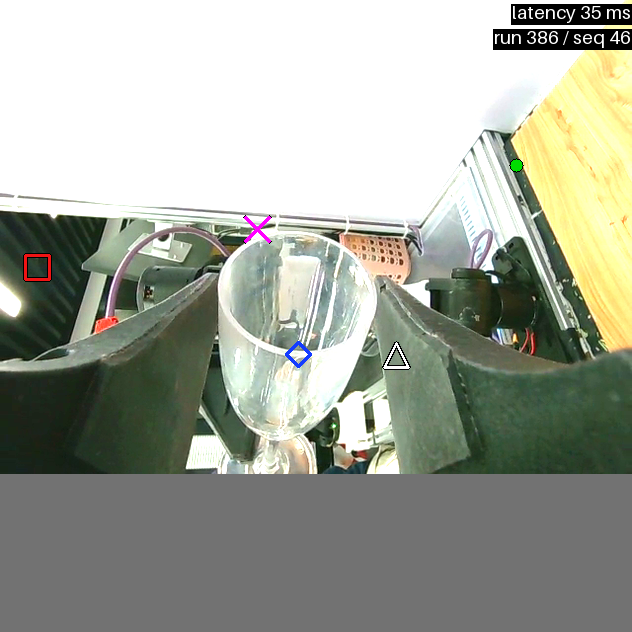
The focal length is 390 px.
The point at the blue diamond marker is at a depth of 11.9 centimetres.
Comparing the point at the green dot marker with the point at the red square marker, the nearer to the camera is the point at the green dot marker.
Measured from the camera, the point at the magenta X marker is 86.3 centimetres away.
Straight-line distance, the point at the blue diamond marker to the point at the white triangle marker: 3.0 centimetres.
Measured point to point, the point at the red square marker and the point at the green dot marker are 393.0 centimetres apart.
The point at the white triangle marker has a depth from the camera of 11.1 centimetres.
